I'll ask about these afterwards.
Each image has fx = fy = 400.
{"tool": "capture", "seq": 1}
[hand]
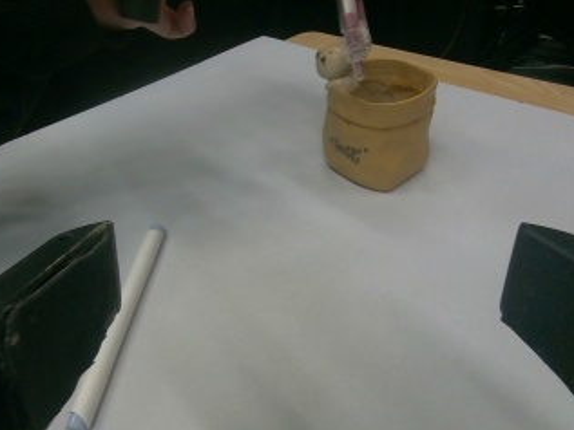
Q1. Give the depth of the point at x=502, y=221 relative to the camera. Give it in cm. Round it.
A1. 27 cm.

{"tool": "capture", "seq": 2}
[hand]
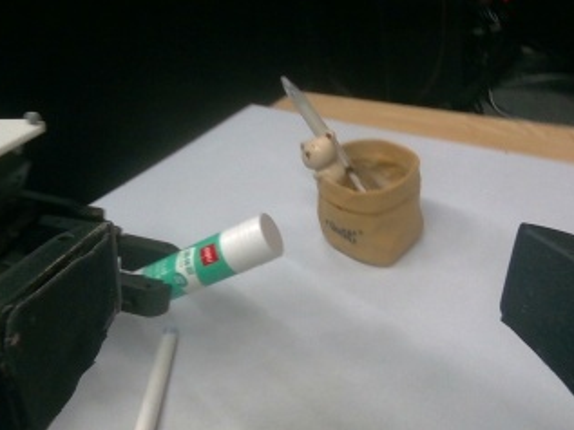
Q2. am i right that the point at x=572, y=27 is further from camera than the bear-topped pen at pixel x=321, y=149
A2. Yes.

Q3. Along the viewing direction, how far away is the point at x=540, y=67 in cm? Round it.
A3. 180 cm.

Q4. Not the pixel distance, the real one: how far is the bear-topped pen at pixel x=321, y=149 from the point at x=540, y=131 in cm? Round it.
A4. 30 cm.

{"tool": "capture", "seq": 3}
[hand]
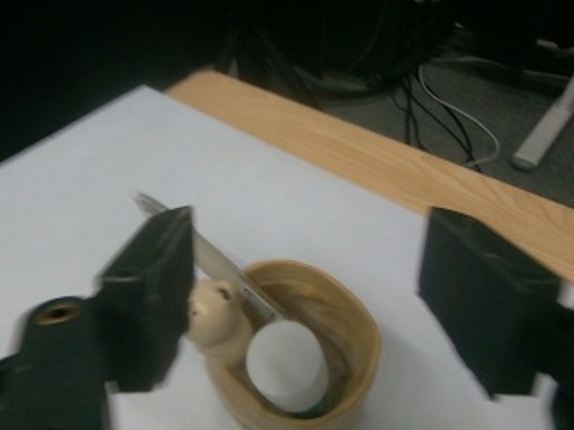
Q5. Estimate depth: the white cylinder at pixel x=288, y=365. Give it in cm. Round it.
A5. 14 cm.

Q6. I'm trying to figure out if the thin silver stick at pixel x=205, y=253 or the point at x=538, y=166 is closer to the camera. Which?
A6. The thin silver stick at pixel x=205, y=253.

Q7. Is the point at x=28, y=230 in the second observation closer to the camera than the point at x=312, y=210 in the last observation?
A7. Yes.

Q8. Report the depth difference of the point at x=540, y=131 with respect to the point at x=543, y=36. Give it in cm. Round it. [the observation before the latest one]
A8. -123 cm.

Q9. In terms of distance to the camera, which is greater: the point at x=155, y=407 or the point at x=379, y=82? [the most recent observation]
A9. The point at x=379, y=82.

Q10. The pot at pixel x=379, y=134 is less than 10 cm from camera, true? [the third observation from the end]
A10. No.

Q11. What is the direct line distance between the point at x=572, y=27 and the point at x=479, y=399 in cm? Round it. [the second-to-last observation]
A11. 176 cm.

